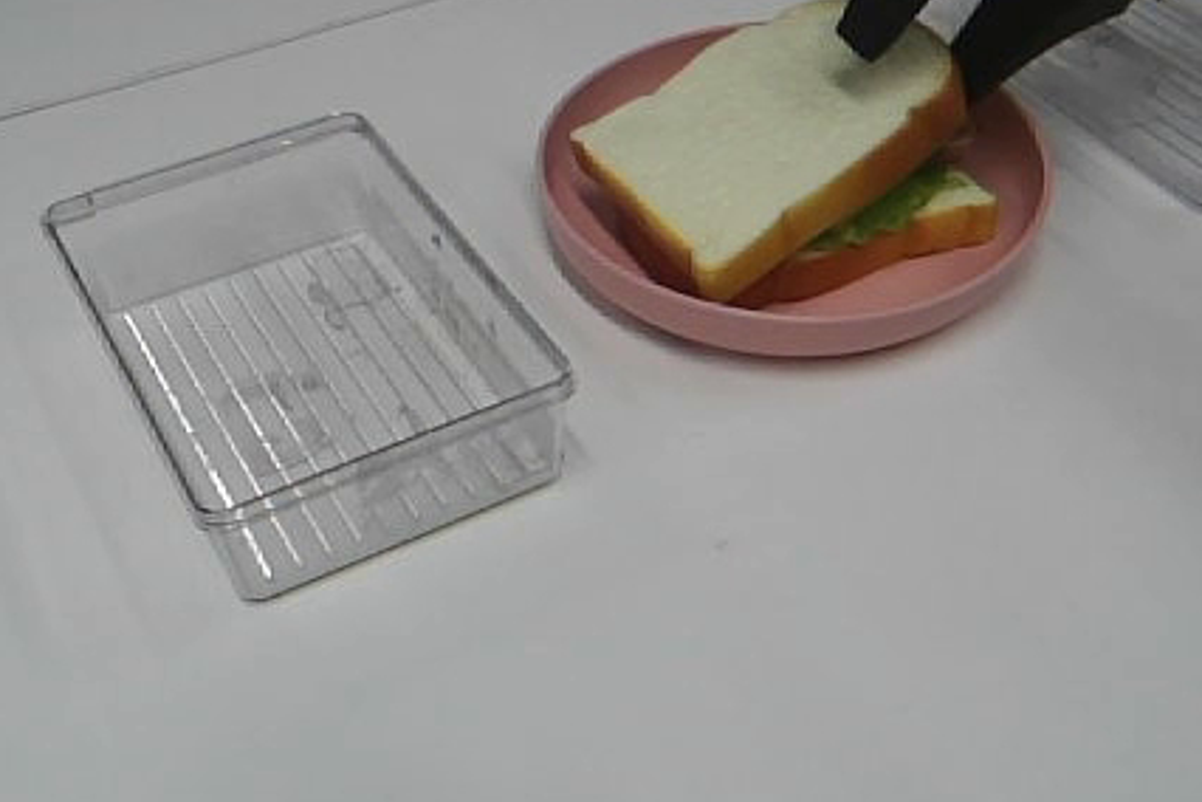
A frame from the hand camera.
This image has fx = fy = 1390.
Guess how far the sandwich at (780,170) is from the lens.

53.4 centimetres.

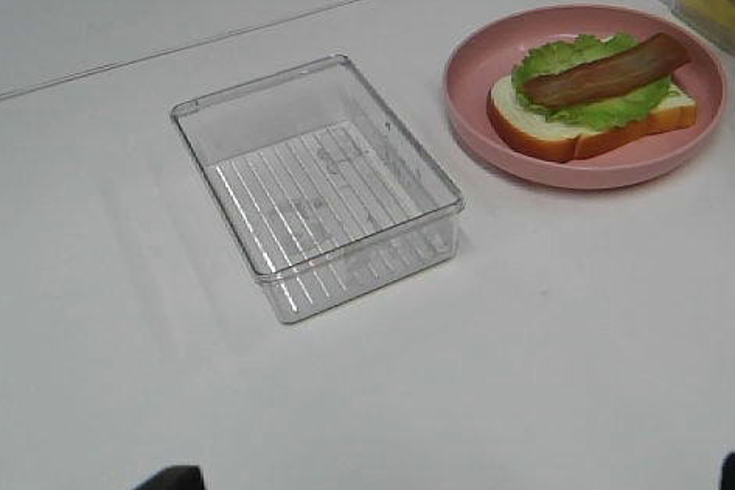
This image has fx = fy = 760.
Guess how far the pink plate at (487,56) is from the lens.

62.6 centimetres.

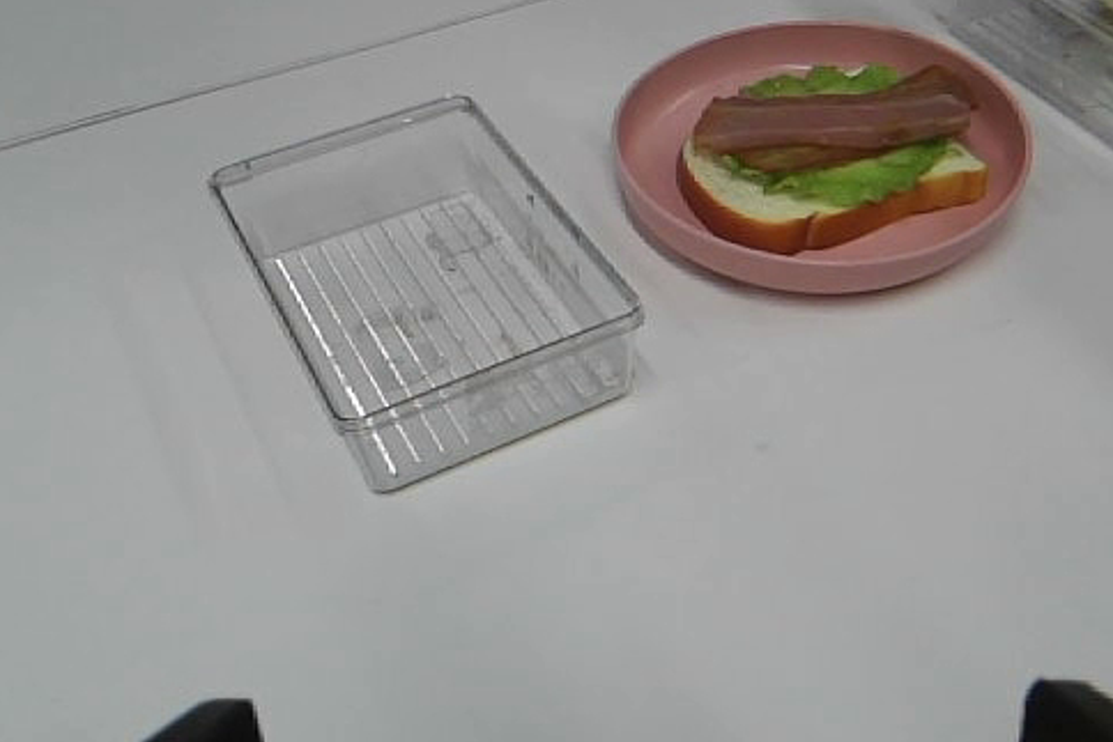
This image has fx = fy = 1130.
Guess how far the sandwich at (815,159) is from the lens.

55.3 centimetres.

